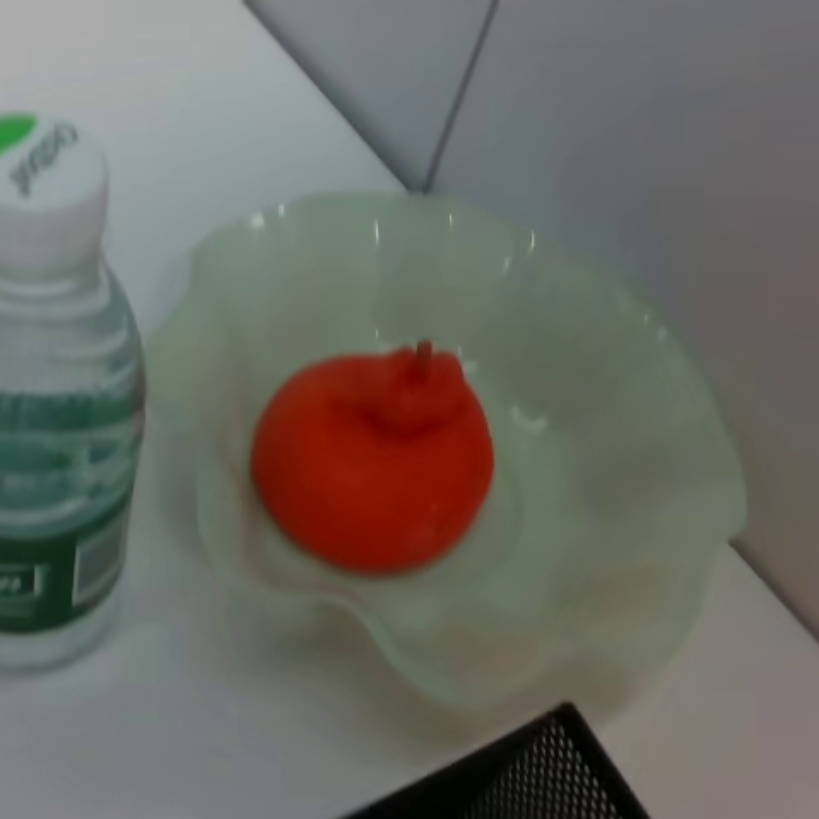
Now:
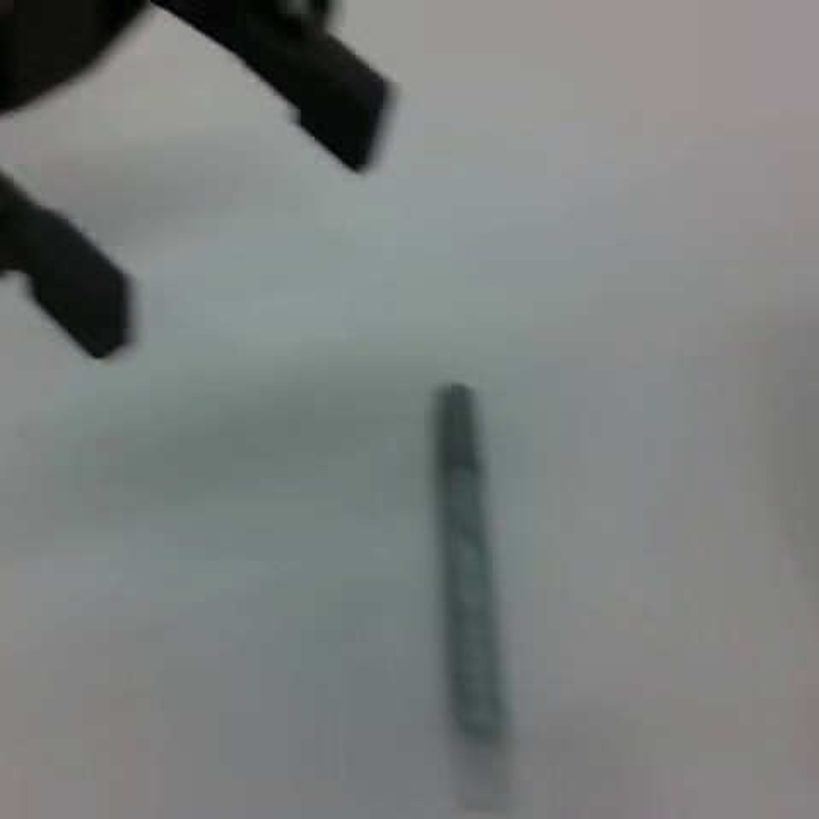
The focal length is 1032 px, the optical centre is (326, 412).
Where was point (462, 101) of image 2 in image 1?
out of view
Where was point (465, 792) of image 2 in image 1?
out of view
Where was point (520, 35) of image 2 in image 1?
out of view
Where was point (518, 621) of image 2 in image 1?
out of view
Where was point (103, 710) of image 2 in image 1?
out of view
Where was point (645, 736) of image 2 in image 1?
out of view
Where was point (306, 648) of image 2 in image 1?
out of view
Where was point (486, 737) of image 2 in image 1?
out of view
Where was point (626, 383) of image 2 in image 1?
out of view
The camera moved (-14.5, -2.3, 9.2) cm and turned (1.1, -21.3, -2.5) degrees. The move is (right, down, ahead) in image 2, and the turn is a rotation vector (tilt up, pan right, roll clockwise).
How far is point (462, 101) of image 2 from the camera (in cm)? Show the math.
In image 1: out of view, so can't triangulate
Estimated depth: about 44.7 cm
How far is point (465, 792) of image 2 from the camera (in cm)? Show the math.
In image 1: out of view, so can't triangulate
Estimated depth: about 26.2 cm
